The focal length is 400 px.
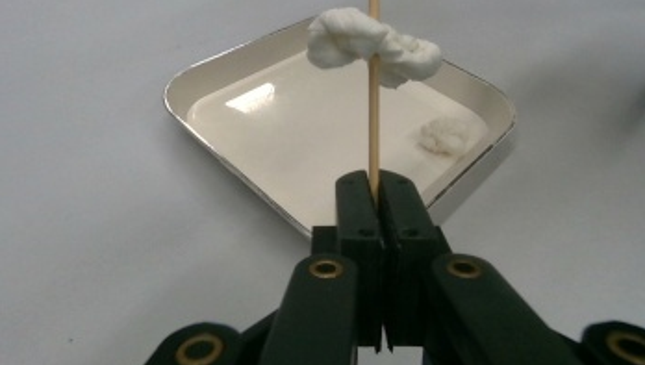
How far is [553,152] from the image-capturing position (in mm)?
224

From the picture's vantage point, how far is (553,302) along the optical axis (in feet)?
0.532

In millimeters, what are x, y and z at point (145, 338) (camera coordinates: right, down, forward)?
(-63, 55, 144)

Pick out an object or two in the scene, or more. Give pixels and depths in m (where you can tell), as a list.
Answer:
- thin wooden skewer (373, 110)
- shallow white tray (178, 110): 0.215 m

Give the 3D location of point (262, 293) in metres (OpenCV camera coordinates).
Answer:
(-0.023, 0.043, 0.158)

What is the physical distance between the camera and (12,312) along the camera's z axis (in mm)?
147

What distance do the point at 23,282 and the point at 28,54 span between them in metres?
0.171

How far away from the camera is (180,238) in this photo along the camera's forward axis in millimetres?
173

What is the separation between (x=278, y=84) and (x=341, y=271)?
0.648 ft

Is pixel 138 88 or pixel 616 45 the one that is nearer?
pixel 138 88

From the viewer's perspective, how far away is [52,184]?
188 mm

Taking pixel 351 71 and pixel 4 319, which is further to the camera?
pixel 351 71

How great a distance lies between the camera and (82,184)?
18.9 centimetres

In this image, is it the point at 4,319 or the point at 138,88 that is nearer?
the point at 4,319

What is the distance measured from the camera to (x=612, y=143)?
0.233 metres

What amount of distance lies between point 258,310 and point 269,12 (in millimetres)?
243

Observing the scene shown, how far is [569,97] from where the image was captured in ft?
0.863

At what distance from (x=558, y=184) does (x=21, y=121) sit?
0.938 feet
